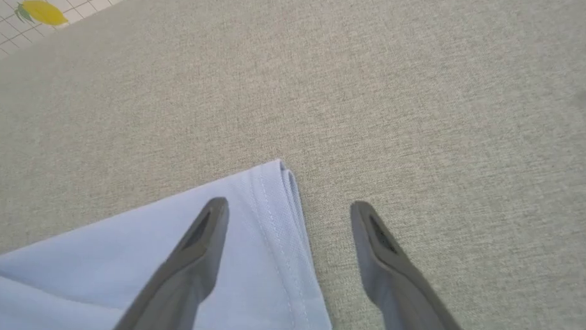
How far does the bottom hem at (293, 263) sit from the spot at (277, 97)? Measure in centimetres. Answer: 10.4 cm
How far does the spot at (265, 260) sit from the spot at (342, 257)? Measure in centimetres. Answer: 3.8 cm
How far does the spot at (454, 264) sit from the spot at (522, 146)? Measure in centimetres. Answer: 6.6 cm
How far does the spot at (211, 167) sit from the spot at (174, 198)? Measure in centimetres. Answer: 2.8 cm
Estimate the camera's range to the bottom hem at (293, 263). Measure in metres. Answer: 0.150 m
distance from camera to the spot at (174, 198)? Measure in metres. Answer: 0.181 m
